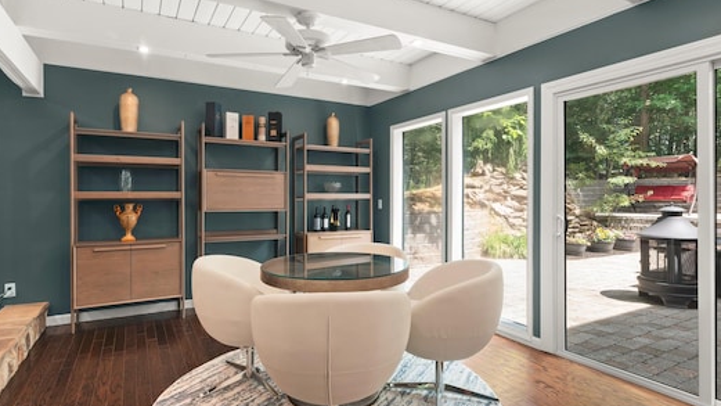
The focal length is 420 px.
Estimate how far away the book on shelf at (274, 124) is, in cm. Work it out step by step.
Edges: (274, 111), (276, 141)
Actual span ~ 34.7 cm
Span in the image = sqrt((276 - 274)**2 + (141 - 111)**2) = 30 px
Depth = focal length * actual span / span in the image = 420 * 34.7 / 30 = 485.8 cm
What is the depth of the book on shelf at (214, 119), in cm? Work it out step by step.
Edges: (213, 101), (213, 137)
Actual span ~ 38.4 cm
Span in the image = 137 - 101 = 36 px
Depth = focal length * actual span / span in the image = 420 * 38.4 / 36 = 448.0 cm
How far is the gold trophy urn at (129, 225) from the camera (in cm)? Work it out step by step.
Edges: (128, 202), (128, 242)
Actual span ~ 38.8 cm
Span in the image = 242 - 202 = 40 px
Depth = focal length * actual span / span in the image = 420 * 38.8 / 40 = 407.4 cm
